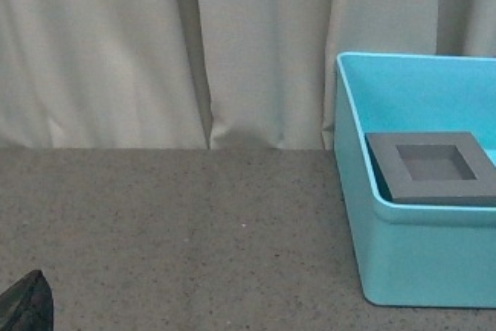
To bring the tool in line with the square-recess gray cube at pixel [431, 168], nudge it right.
Right now, the blue box at pixel [492, 247] is 344 millimeters from the gripper tips.
To be level with the square-recess gray cube at pixel [431, 168], the gripper must still advance 332 millimeters.
